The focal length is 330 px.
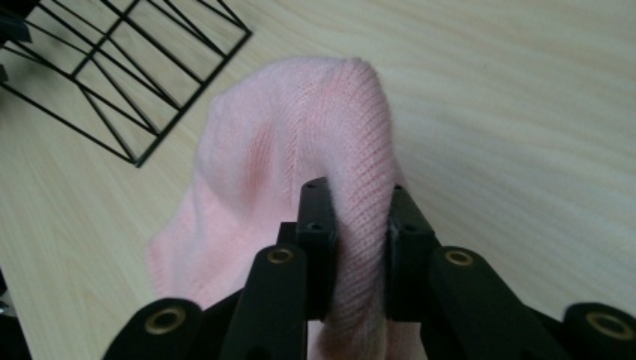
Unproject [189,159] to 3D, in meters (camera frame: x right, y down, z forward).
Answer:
(-0.106, -0.018, 0.272)

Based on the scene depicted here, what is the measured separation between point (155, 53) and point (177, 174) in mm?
149

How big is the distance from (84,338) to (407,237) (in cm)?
29.7

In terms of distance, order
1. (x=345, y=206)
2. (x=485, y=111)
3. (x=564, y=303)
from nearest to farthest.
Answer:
1. (x=345, y=206)
2. (x=564, y=303)
3. (x=485, y=111)

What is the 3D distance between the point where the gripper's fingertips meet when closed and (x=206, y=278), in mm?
129

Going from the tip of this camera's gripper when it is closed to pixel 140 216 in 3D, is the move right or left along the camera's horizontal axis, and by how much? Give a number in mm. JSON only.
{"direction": "left", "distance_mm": 158}

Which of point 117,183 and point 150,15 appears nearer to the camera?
point 117,183

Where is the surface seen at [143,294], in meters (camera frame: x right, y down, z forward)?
(-0.133, 0.087, 0.248)

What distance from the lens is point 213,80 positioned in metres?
0.29

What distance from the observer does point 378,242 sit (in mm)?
80

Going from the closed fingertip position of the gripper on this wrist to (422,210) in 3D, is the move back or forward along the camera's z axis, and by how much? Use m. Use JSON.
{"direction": "forward", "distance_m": 0.081}

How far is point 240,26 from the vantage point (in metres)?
0.29

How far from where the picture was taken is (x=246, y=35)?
287 millimetres

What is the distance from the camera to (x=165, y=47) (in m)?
0.33

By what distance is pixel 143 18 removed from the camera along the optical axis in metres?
0.36

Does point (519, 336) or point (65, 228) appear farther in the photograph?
point (65, 228)

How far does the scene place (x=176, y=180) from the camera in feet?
0.89

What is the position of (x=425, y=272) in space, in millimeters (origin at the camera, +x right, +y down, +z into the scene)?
(24, 20, 73)

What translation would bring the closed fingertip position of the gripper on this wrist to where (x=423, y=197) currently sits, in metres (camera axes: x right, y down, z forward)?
(0.055, 0.001, 0.083)

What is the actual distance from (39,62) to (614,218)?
1.914ft

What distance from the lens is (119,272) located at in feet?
0.86

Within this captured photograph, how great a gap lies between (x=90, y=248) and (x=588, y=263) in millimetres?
355

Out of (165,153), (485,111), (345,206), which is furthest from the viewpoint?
(165,153)

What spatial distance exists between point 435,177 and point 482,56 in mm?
86

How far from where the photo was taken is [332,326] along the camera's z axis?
7.9 centimetres

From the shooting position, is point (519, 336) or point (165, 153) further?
point (165, 153)
